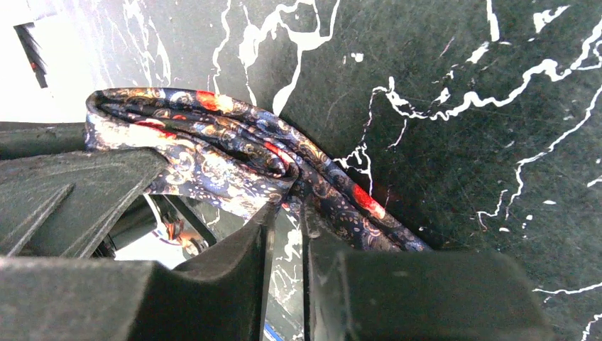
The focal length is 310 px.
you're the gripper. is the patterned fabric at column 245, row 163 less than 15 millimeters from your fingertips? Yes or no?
No.
